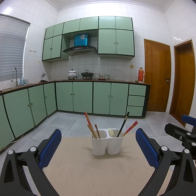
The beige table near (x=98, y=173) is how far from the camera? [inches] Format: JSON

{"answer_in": 11.5}

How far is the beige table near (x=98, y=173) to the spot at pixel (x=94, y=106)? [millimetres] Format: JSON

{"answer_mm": 1728}

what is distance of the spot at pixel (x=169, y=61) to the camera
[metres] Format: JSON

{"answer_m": 1.910}

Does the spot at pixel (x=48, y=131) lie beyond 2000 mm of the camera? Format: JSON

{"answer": false}

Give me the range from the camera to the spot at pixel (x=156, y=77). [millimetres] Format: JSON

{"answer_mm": 2107}

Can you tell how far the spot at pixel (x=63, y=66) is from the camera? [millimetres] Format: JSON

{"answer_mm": 2447}

